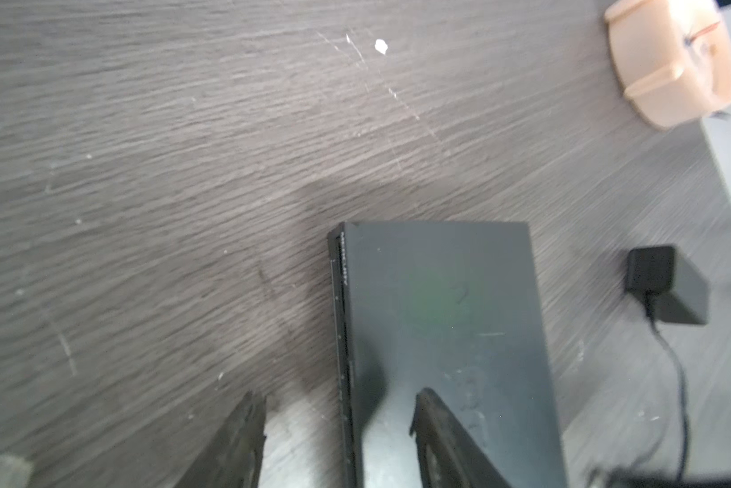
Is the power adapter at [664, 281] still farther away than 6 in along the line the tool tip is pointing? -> No.
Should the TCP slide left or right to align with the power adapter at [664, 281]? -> right
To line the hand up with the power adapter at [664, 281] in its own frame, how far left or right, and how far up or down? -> 8.9 in to the right, 1.2 in down.
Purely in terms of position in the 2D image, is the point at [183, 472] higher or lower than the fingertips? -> Lower.
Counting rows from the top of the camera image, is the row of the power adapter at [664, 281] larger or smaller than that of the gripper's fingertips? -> Smaller.
